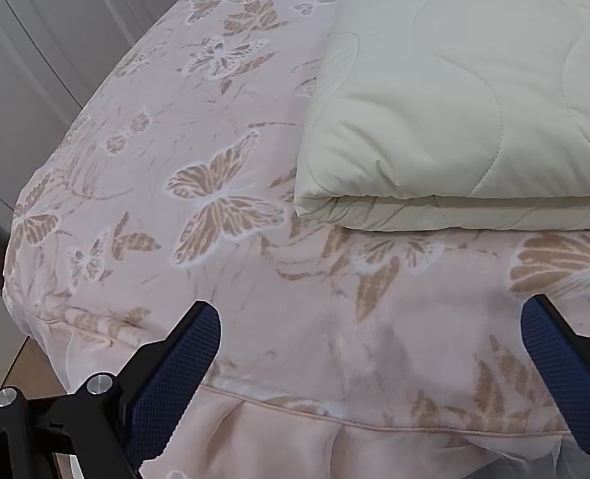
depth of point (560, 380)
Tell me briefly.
Approximately 7.7 cm.
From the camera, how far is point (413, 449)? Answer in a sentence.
That's 19.5 cm.
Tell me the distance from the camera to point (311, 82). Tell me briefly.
Maybe 38.1 cm.
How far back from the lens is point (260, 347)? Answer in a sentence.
It's about 25.3 cm away.
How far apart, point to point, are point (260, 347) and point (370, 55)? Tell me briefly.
Around 20.0 cm.
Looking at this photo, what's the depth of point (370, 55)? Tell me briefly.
About 21.6 cm from the camera.
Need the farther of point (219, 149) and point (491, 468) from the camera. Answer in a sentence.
It's point (219, 149).
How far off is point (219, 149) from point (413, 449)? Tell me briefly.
About 30.1 cm.
